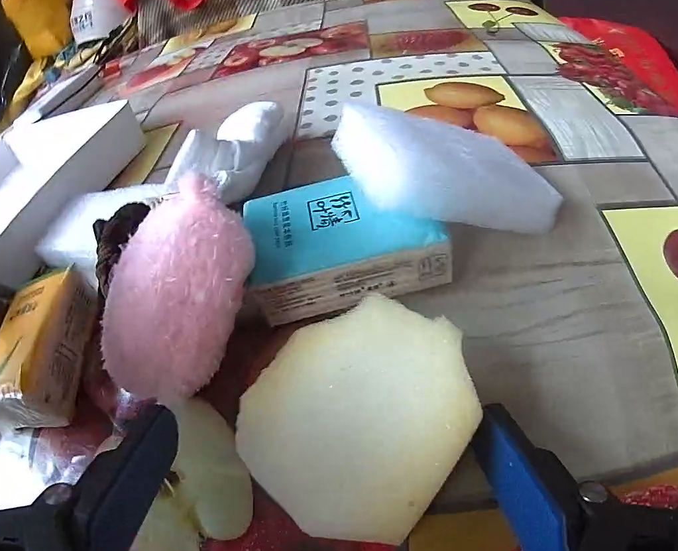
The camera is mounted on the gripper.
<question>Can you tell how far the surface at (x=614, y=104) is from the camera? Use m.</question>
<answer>Roughly 0.218 m from the viewpoint.</answer>
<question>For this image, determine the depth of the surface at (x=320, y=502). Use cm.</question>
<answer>About 9.3 cm from the camera.</answer>
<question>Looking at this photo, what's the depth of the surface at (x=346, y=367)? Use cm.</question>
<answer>Maybe 10.9 cm.</answer>
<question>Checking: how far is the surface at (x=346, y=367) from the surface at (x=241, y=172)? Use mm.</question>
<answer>~123 mm</answer>
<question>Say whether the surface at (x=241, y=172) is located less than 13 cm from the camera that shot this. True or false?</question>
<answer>False.</answer>
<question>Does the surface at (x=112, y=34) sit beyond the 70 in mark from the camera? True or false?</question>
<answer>False.</answer>
